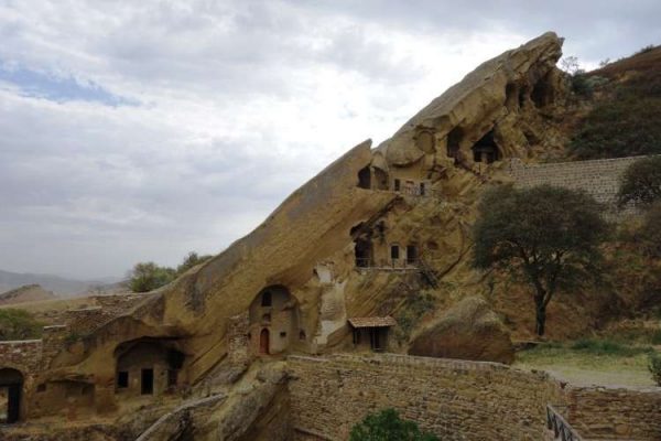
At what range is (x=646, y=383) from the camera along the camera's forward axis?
41.1 feet

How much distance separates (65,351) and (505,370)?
17373 mm

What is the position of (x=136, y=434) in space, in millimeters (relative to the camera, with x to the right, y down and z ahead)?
(-7132, 7860, 22047)

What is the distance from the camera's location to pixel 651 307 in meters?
22.5

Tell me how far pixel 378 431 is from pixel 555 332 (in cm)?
1164

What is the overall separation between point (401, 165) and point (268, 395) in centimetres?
1602

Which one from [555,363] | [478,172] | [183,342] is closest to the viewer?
[555,363]

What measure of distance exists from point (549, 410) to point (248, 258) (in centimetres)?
1549

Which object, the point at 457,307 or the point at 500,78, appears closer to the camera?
the point at 457,307

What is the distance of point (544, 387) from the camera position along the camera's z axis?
1202 centimetres

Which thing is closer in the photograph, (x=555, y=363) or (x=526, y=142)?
(x=555, y=363)

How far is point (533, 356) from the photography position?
18.2 metres

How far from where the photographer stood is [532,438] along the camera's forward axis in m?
12.3

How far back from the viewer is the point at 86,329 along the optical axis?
24.1 meters

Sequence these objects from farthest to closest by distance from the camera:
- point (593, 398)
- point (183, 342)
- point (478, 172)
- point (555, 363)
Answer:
point (478, 172), point (183, 342), point (555, 363), point (593, 398)

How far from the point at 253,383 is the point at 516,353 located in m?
8.97

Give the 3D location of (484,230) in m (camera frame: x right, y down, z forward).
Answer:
(5.80, 0.39, 22.67)

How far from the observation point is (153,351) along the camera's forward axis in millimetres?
25469

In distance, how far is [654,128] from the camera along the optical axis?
35.6 m

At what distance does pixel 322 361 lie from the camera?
18.5m

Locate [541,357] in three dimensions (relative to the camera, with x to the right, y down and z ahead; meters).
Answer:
(6.21, 4.04, 17.70)

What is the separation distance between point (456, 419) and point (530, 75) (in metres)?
27.5
